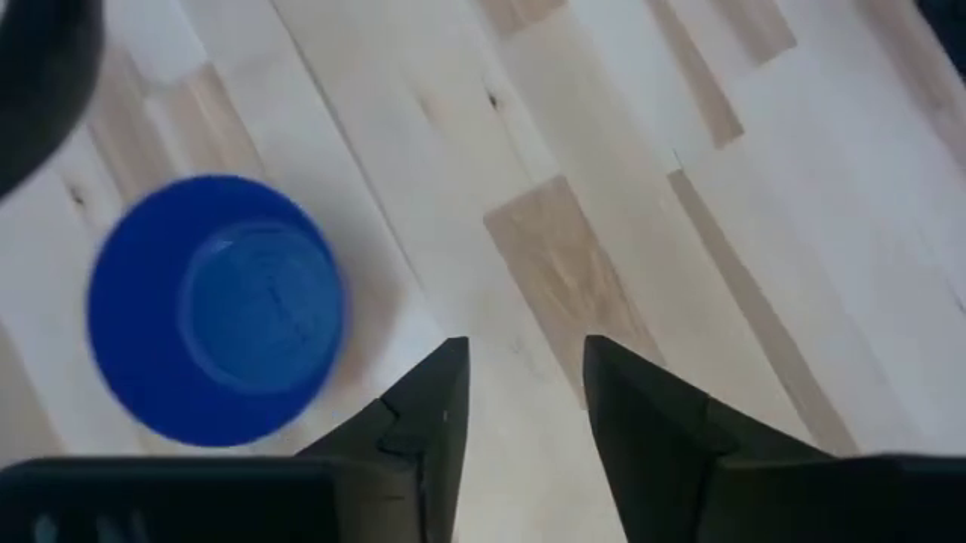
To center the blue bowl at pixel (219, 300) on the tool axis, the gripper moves 6.1 in to the left and 1.9 in down.
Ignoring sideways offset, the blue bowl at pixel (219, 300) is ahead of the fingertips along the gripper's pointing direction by 5.8 in.
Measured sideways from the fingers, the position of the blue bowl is 6.1 in to the left.
